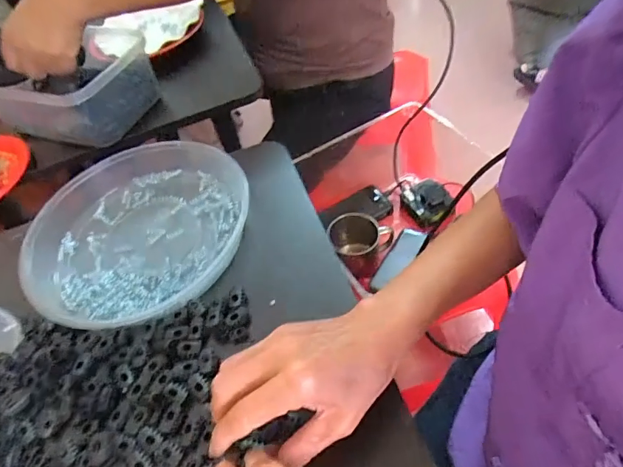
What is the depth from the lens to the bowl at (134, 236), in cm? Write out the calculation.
Opposite edges: (23, 292), (247, 179)
Physical size across the line of sight ≈ 26.9 cm
Size in pixels = √((247 - 23)² + (292 - 179)²) = 251 px
Focal length ≈ 440 px
Distance from the camera = focal length · physical size / size in pixels = 440 · 26.9 / 251 = 47.2 cm
